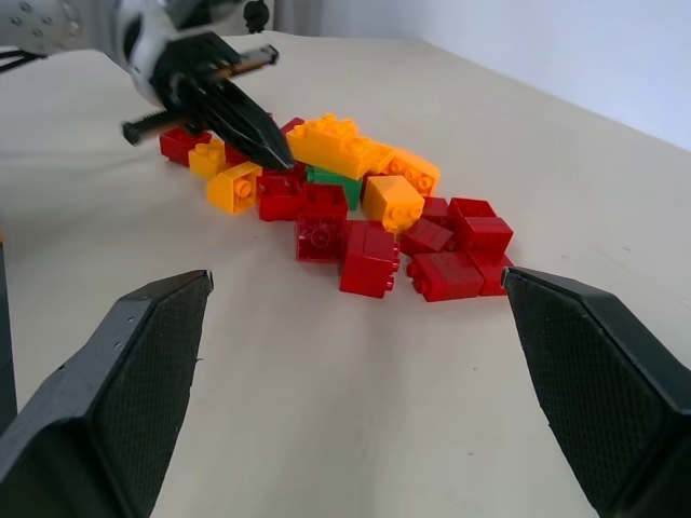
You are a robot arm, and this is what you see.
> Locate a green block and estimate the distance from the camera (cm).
(336,181), 32.0 cm
